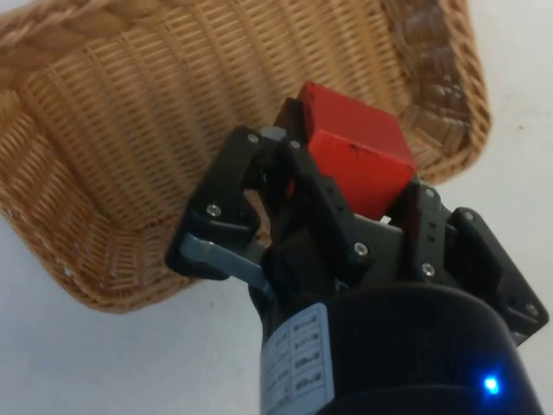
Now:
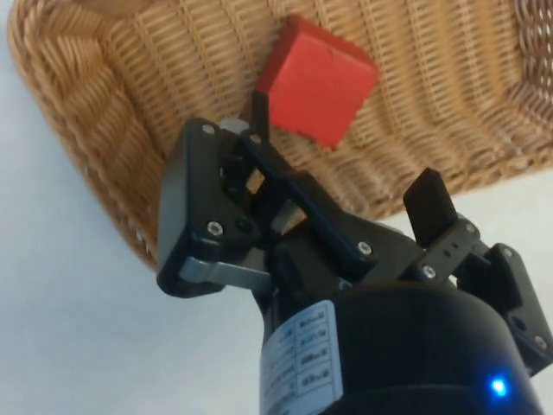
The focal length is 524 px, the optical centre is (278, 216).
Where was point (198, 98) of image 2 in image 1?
[116, 137]
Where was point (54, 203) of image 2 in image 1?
out of view
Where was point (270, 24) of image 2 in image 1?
[177, 67]
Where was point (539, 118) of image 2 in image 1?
[429, 137]
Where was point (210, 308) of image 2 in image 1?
[151, 333]
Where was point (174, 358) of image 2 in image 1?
[121, 385]
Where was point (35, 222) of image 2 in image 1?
out of view
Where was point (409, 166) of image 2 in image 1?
hidden
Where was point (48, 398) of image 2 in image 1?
out of view
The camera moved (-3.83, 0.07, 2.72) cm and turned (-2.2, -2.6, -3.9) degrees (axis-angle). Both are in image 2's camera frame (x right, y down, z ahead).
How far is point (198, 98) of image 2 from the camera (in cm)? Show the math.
Same point in image 1: (116, 137)
Lens distortion: small
With the camera's turn undone = (116, 137) rotated by (2.2, 2.6, 3.9) degrees = (147, 107)
Shift in x = 147 - 198 = -51 px
Pixels from centre = 147 - 278 = -131 px
Depth = (focal length × move right - pixels from centre × move ahead) / shift = (524 × (-3.83) - (-131) × 2.72) / (-51) = (-2006.92 - (-356.32)) / (-51) = -1650.6 / (-51) = 32.4 cm
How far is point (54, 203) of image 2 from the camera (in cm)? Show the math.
Same point in image 1: out of view, so can't triangulate
Depth by eye ≈ 37.2 cm
